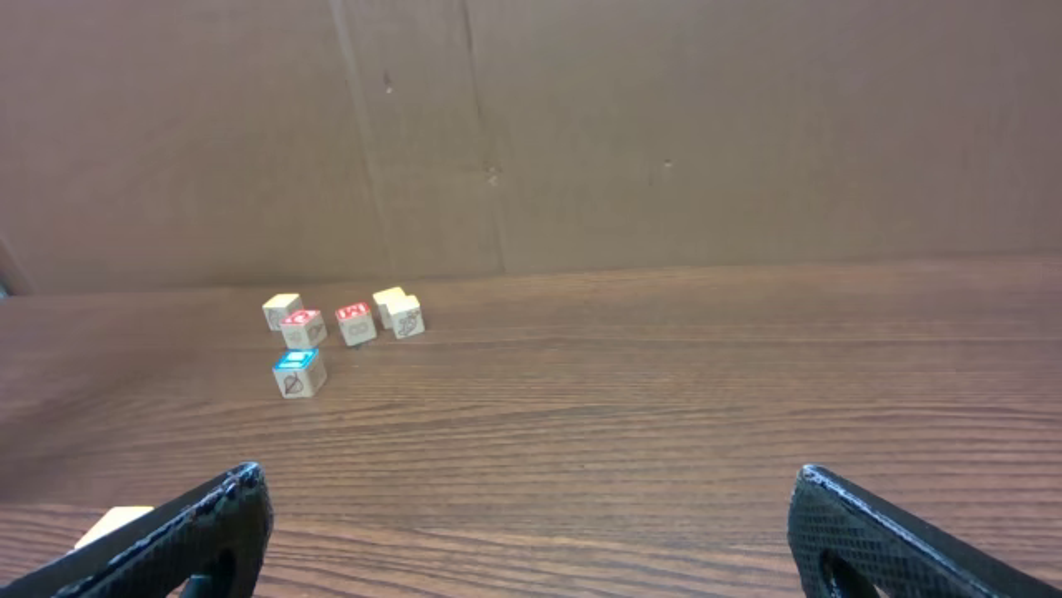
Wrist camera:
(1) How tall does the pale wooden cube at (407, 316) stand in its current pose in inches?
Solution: Approx. 1.2 inches
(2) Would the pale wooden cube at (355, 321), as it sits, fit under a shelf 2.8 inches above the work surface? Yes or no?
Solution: Yes
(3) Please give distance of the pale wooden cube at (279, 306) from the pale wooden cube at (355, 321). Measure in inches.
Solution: Approx. 4.2 inches
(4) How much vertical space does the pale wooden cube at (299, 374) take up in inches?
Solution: Approx. 1.3 inches
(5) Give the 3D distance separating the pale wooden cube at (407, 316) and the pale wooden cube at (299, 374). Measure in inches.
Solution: Approx. 4.7 inches
